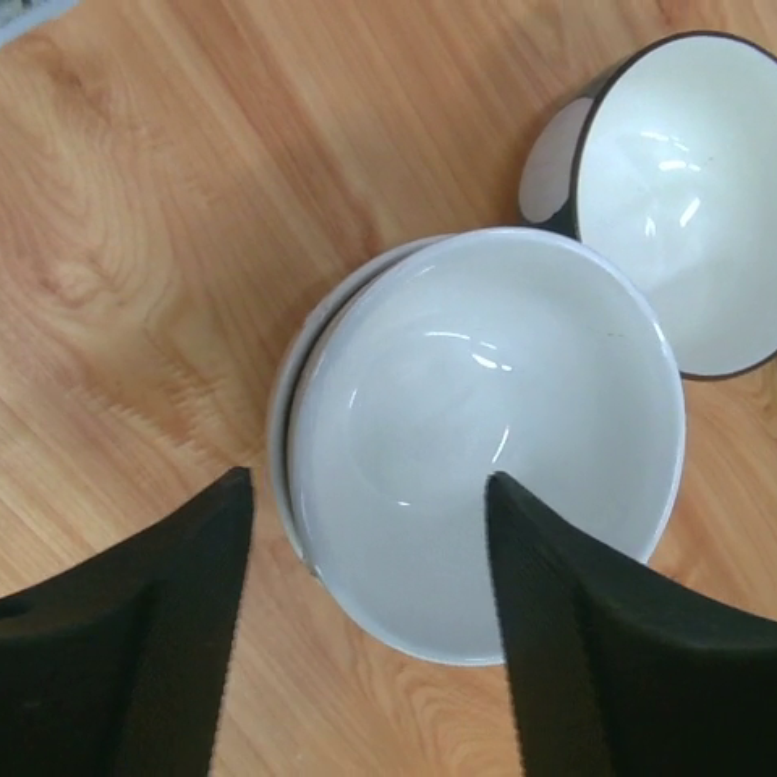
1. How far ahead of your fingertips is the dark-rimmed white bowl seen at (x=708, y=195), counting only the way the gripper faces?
Estimated 150 millimeters.
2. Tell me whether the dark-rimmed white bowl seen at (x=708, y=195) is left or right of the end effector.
Pretty sure it's right.
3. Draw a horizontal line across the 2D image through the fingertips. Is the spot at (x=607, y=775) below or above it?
In the 2D image, the spot at (x=607, y=775) is below the fingertips.
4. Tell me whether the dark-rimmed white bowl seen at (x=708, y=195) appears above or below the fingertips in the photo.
In the photo, the dark-rimmed white bowl seen at (x=708, y=195) is above the fingertips.
